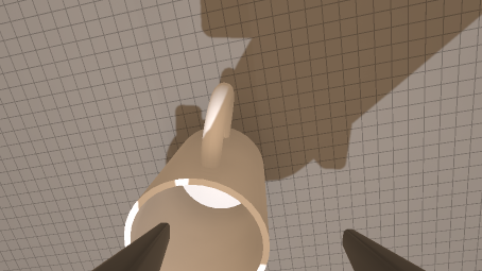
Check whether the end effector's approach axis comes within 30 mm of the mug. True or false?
False.
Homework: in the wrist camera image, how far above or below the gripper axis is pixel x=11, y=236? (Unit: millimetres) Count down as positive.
76
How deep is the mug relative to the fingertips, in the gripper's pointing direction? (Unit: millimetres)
96
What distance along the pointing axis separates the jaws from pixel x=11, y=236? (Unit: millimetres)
128
